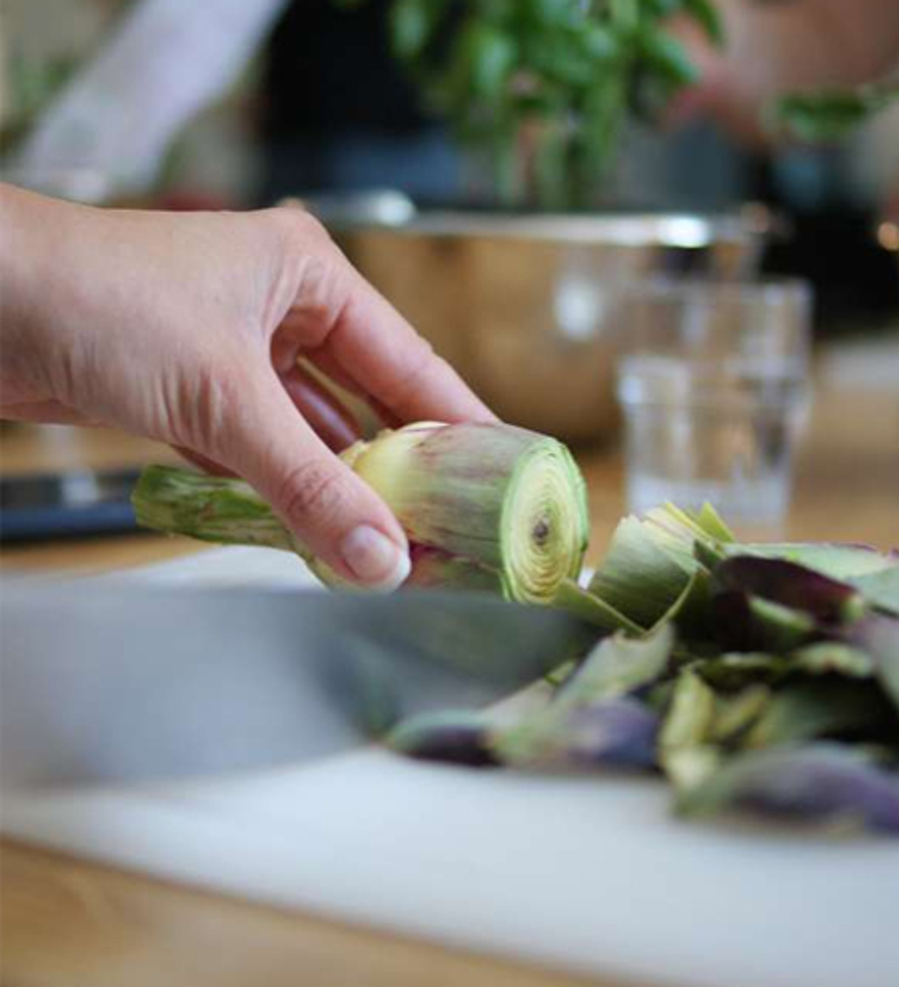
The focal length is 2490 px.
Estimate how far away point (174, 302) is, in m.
0.755
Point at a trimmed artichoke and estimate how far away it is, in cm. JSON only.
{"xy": [432, 498], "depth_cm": 79.3}
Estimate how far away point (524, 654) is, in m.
0.735
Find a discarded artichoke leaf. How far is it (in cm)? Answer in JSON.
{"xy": [596, 710], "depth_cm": 69.4}
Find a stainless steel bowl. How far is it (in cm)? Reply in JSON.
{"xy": [538, 296], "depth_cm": 127.1}
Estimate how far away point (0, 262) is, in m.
0.747
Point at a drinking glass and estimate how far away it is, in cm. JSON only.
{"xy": [716, 394], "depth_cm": 116.4}
